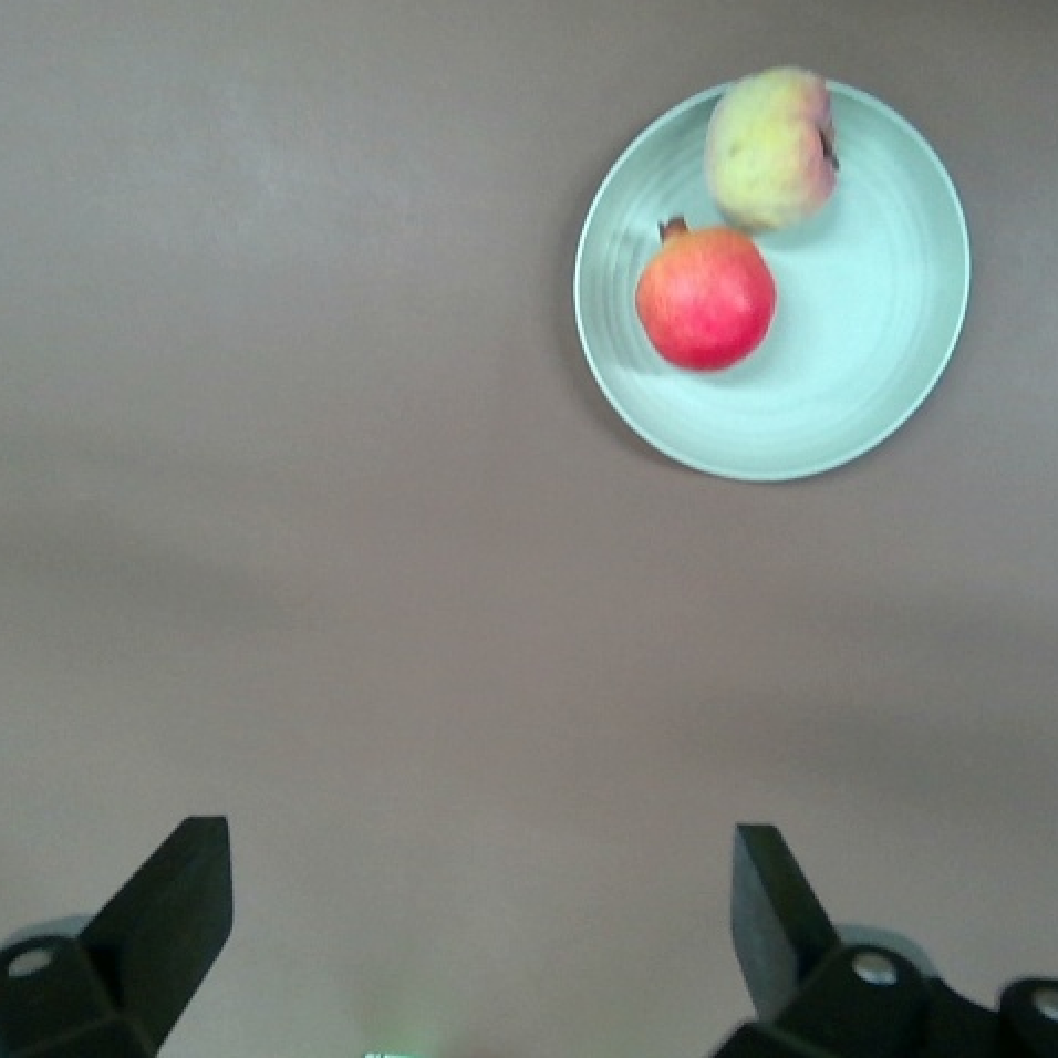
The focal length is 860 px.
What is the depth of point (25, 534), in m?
0.598
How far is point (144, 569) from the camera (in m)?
0.593
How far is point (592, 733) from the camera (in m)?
0.580
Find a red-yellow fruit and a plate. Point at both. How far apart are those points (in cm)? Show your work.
Red-yellow fruit: at (704, 299), depth ≈ 46.9 cm
Plate: at (877, 271), depth ≈ 50.0 cm
Offset across the image ≈ 11.0 cm
Depth offset = 50.0 − 46.9 = 3.1 cm
Total distance = √(offset across the image² + depth offset²) = √(11.0² + 3.1²) = 11.4 cm
